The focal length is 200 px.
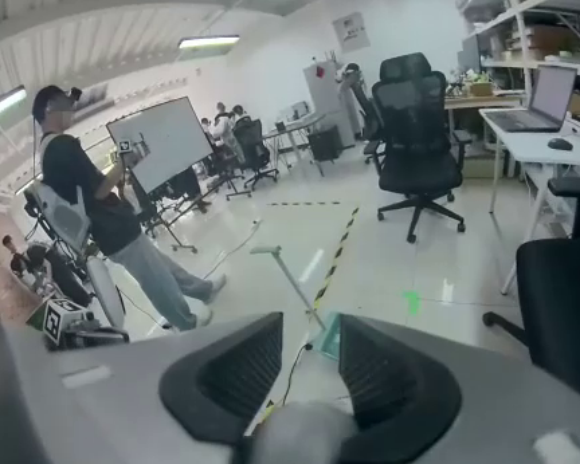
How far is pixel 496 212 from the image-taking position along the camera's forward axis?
41.28 inches

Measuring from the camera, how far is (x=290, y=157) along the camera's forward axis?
13.404ft

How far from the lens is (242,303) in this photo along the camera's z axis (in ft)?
4.731

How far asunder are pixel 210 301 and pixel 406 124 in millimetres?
2033

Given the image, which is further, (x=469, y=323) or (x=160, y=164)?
(x=160, y=164)

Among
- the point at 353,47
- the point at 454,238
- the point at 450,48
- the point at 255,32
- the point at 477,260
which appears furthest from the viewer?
the point at 255,32

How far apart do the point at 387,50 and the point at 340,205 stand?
8.893ft

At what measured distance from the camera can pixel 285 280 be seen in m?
1.459

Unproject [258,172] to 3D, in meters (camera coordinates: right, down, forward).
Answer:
(-0.546, -1.009, 3.351)

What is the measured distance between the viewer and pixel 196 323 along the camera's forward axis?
1.393m

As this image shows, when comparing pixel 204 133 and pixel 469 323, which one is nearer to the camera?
pixel 469 323

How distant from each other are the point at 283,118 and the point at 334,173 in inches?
58.77

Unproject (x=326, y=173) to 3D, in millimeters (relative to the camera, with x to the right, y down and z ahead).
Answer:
(508, -815, 2710)

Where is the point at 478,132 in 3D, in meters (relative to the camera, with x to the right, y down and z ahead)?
(2.500, -1.321, 1.846)

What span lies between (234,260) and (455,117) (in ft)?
11.035

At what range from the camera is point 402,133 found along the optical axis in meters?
1.245

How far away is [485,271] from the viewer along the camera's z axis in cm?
83.5

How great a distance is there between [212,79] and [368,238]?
5.510 m

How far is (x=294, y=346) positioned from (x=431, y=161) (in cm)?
141.8

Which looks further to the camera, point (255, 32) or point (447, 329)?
point (255, 32)

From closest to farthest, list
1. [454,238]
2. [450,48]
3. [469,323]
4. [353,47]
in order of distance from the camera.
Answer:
[469,323], [454,238], [450,48], [353,47]

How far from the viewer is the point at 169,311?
1.226 metres

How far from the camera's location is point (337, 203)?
2000 millimetres
